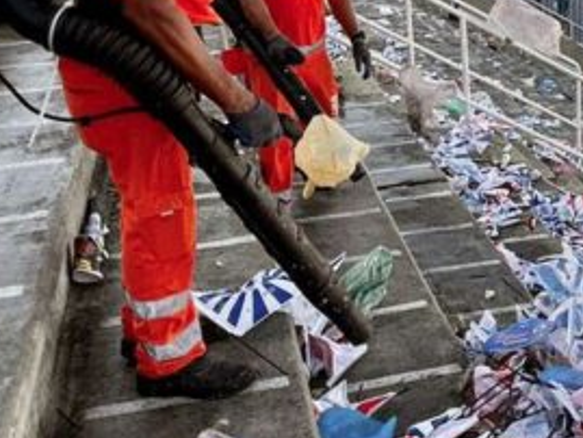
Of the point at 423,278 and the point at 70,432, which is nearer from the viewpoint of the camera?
the point at 70,432

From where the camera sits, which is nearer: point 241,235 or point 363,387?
point 363,387

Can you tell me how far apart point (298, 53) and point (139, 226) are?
1.70m

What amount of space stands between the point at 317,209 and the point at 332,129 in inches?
68.2

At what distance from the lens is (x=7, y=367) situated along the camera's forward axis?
2725mm

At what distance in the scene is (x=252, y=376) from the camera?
3.04 metres

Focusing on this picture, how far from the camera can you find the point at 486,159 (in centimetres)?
798

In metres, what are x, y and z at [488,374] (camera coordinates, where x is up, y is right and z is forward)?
(-0.55, 0.70, 3.37)

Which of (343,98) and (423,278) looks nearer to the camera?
(423,278)

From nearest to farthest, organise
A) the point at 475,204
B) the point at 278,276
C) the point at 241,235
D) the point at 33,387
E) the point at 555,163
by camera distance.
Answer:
the point at 33,387, the point at 278,276, the point at 241,235, the point at 475,204, the point at 555,163

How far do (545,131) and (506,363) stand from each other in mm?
8128

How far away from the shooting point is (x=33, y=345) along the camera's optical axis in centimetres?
284

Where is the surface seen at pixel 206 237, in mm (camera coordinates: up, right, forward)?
(-72, -325, 4206)

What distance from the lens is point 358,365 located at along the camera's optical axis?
3.64m

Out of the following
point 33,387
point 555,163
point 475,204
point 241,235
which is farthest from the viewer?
point 555,163

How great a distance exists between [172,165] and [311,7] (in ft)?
8.05

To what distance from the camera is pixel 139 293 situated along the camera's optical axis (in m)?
2.87

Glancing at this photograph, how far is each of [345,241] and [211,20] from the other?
1.82 metres

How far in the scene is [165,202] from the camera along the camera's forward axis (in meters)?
2.79

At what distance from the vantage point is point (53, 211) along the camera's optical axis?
3.57m

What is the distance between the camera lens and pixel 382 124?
6905 mm

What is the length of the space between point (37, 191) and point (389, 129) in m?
3.45

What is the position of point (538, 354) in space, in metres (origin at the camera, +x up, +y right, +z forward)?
(-0.53, 0.95, 3.61)
